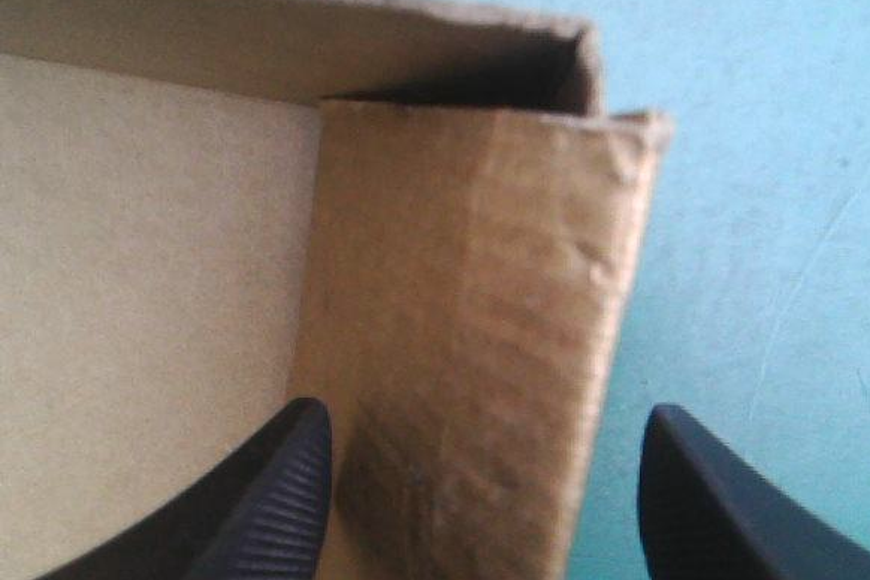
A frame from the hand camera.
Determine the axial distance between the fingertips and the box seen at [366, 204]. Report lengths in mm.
about 30 mm
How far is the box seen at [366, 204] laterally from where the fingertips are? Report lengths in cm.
left: 2.2 cm
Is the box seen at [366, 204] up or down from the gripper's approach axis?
up
